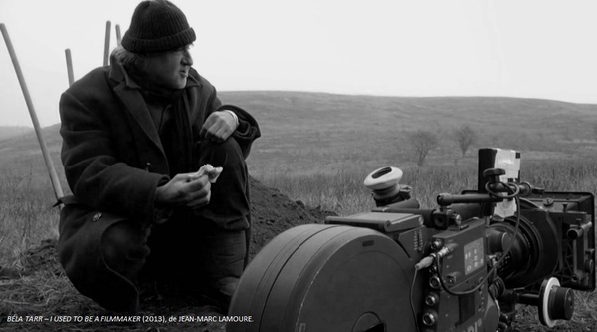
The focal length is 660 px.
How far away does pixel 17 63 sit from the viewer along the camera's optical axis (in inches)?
200

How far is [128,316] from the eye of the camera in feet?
9.62

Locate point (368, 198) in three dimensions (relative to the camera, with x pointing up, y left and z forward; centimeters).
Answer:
(-40, -85, 793)

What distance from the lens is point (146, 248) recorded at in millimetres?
2799

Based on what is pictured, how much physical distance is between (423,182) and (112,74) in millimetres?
7488

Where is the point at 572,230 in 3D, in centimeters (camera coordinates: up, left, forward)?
(-31, -131, 313)

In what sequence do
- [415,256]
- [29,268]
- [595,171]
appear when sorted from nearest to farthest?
[415,256] → [29,268] → [595,171]

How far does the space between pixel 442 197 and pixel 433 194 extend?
6274 mm

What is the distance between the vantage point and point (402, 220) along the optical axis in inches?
80.4

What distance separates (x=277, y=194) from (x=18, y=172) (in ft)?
46.1

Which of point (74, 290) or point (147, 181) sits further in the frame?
point (74, 290)

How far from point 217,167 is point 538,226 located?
5.25 feet

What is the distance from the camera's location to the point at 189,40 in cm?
289

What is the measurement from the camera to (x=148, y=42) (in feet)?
9.27

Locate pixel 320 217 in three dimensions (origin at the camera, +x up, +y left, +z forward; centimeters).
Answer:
(-45, -19, 570)

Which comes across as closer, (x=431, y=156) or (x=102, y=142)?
(x=102, y=142)

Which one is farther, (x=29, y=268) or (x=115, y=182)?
(x=29, y=268)

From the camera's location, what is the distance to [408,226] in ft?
6.77

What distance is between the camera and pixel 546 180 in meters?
9.07

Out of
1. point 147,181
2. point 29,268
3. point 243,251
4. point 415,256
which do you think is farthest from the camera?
point 29,268

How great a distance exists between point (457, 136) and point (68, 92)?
22.3 meters

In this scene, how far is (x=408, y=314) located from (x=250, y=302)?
0.57 meters

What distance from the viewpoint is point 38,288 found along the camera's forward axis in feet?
11.8
